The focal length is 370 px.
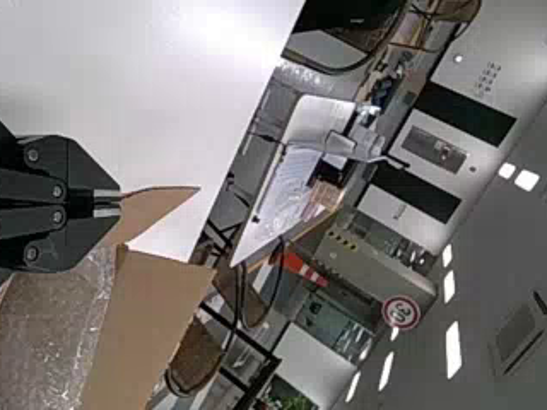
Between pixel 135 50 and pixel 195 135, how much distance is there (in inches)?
5.82

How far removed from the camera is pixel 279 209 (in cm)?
128.2

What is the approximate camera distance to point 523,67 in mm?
8176

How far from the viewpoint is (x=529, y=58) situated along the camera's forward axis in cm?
810.0

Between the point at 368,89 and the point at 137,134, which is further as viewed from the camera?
the point at 368,89

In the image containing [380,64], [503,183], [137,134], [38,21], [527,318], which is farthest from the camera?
[503,183]

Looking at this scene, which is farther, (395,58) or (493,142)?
(493,142)

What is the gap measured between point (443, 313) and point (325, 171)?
586.5cm

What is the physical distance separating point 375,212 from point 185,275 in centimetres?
1014.5

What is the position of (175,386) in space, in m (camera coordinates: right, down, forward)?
(-0.383, 0.710, 1.430)

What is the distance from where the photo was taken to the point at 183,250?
58.0 cm

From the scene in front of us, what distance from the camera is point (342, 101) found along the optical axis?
4.344ft

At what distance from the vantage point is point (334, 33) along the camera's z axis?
123.5cm

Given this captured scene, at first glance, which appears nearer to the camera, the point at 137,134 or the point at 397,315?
the point at 137,134

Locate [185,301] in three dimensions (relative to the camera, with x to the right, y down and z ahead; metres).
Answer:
(-0.074, 0.082, 0.311)

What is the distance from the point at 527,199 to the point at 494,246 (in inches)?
35.48

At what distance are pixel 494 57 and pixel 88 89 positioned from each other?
10.081m

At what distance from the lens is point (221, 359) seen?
1.771 metres

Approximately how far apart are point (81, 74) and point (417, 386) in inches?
238.62

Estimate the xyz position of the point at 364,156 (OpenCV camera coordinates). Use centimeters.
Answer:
(33.8, -18.1, 137.3)

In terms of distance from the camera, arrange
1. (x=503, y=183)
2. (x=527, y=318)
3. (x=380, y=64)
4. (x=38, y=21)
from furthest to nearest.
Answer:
1. (x=503, y=183)
2. (x=380, y=64)
3. (x=527, y=318)
4. (x=38, y=21)

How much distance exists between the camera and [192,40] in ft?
1.180

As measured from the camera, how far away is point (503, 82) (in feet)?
27.537
